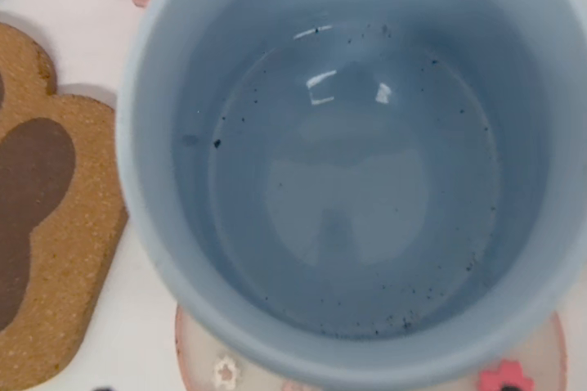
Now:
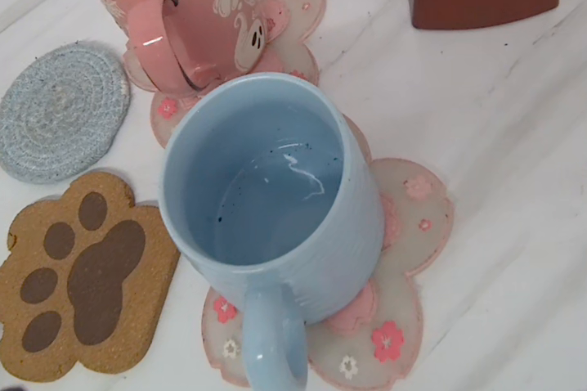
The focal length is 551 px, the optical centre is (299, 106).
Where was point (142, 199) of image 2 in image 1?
[70, 83]
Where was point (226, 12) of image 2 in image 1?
out of view
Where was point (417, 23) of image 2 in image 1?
out of view
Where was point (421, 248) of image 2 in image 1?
hidden
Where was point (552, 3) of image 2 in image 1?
out of view
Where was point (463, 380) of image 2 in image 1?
out of view
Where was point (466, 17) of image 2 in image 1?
out of view
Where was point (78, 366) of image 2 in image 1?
out of view
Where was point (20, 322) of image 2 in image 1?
out of view
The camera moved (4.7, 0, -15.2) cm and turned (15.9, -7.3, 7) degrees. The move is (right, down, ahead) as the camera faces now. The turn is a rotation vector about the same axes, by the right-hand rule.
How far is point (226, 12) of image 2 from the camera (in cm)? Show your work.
Match in image 1: out of view, so can't triangulate
Depth ≈ 32.3 cm
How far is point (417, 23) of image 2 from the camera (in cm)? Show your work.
Match in image 1: out of view, so can't triangulate
Depth ≈ 36.1 cm
